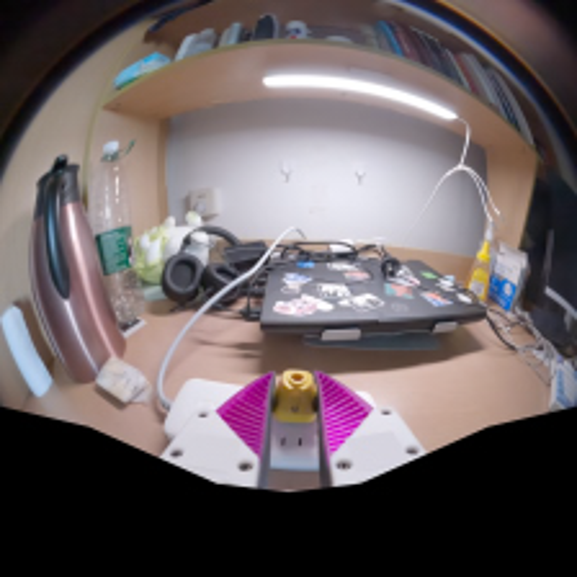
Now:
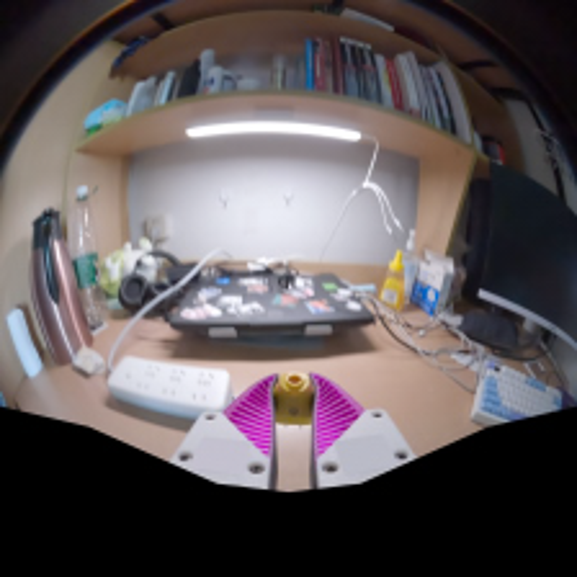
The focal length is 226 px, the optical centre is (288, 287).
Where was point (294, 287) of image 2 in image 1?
[398, 274]
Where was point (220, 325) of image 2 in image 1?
[338, 324]
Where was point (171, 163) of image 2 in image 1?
[220, 131]
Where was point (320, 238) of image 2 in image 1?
[393, 221]
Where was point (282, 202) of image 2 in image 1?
[353, 179]
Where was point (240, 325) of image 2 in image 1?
[366, 323]
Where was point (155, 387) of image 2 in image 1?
hidden
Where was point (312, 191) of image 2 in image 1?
[385, 170]
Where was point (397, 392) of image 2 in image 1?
[509, 391]
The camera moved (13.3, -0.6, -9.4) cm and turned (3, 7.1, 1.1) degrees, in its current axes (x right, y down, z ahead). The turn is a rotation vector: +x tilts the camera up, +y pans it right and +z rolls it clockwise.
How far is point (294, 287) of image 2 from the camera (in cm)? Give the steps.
In image 1: (398, 274)
Lens distortion: too large to triangulate
Depth by eye ≈ 48.7 cm
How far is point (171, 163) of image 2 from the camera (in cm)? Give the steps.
In image 1: (220, 131)
Lens distortion: too large to triangulate
Depth by eye ≈ 63.5 cm
